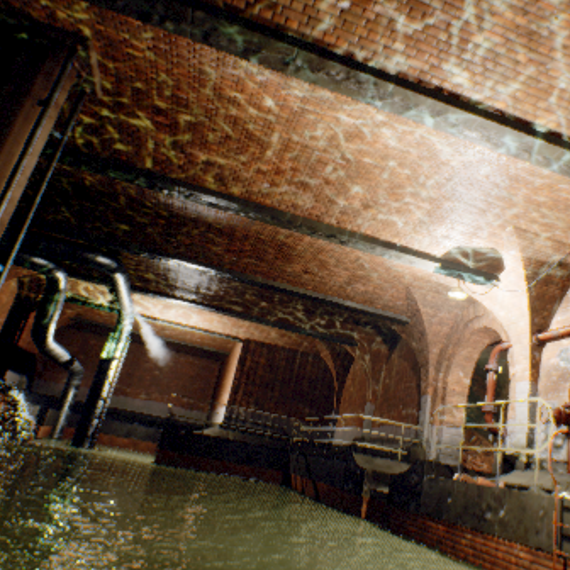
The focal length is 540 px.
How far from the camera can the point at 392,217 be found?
1073 centimetres

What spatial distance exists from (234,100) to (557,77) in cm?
471

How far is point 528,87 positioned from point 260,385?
2055 cm

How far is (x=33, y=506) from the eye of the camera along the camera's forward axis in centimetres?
2670

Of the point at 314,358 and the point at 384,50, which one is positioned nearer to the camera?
the point at 384,50

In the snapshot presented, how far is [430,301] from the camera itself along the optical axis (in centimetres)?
1532

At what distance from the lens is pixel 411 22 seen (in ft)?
19.1

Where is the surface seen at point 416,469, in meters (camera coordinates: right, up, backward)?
(2.73, -3.71, -11.12)

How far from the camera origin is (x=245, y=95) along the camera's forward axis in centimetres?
816

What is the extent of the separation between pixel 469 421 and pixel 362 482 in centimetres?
742

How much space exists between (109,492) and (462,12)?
30.0 m

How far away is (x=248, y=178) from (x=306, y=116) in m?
2.50

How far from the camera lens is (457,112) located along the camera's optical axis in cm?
663

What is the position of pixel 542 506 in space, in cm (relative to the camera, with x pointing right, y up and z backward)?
(351, -299, -721)

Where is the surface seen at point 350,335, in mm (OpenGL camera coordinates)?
(2622, -1869, -21007)

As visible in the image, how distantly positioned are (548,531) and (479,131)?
5.36 m

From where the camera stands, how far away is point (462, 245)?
11111 mm

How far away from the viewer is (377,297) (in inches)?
626

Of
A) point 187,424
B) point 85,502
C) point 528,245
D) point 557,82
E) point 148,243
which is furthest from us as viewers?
point 187,424

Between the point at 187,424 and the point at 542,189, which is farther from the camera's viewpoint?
the point at 187,424

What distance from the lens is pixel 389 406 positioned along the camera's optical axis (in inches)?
769

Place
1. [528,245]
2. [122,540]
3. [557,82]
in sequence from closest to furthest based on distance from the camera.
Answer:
[557,82] < [528,245] < [122,540]

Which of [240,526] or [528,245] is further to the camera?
[240,526]
